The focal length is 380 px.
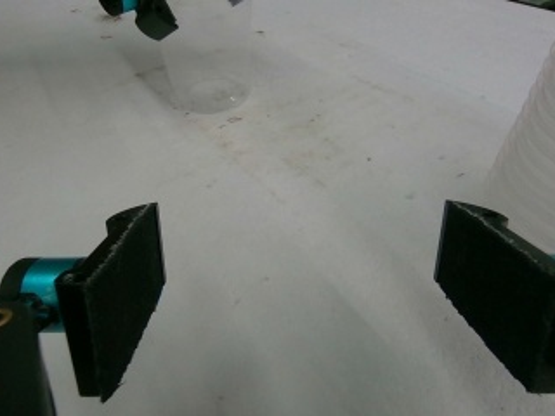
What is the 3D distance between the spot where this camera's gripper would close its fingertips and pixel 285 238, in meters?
0.047

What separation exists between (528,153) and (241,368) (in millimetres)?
116

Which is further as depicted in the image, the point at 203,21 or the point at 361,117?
the point at 361,117

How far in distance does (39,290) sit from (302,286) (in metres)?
0.092

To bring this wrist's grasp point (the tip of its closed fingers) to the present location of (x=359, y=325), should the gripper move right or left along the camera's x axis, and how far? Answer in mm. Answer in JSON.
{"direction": "right", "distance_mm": 25}

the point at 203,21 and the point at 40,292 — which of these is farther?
the point at 203,21

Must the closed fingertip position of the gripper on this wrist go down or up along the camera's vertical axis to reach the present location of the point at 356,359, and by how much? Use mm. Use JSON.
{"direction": "down", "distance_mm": 43}

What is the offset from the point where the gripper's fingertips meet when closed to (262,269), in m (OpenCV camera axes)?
(-0.009, 0.018, 0.036)

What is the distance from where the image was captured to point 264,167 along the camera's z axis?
19.4cm

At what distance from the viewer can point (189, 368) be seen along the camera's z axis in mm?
120

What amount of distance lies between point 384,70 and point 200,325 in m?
0.225

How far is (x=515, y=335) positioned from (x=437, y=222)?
0.096 metres

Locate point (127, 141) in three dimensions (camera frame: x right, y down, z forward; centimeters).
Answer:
(-8.6, -3.8, 21.1)

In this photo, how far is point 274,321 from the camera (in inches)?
5.21

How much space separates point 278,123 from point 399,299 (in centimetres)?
12.6

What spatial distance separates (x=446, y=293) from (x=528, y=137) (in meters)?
0.065

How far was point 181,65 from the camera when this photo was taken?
0.708ft

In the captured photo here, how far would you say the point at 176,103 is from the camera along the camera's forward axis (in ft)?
0.793

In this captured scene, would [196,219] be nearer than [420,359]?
No

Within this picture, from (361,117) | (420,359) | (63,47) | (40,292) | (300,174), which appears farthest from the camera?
(63,47)

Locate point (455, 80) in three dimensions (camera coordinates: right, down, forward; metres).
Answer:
(0.120, -0.086, 0.260)

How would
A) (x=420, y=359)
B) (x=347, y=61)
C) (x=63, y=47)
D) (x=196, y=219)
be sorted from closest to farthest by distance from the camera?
1. (x=420, y=359)
2. (x=196, y=219)
3. (x=347, y=61)
4. (x=63, y=47)

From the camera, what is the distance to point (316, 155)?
20.1cm

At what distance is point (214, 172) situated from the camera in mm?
191

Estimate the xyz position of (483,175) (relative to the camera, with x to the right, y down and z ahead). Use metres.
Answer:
(0.100, -0.016, 0.188)

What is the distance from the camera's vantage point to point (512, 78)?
26.2cm

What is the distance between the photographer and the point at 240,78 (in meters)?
0.232
